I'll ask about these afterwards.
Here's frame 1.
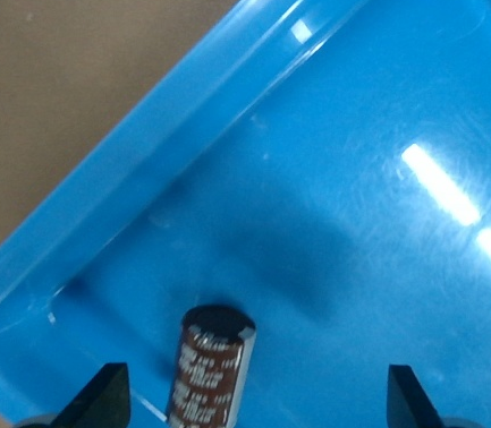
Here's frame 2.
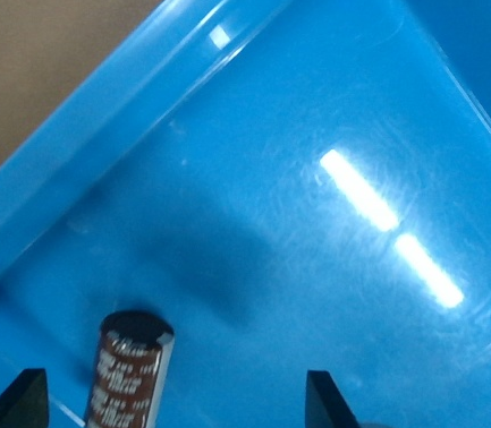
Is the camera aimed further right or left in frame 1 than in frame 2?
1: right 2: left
2: left
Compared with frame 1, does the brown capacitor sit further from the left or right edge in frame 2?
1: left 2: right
2: right
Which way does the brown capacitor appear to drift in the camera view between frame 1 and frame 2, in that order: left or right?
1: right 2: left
2: left
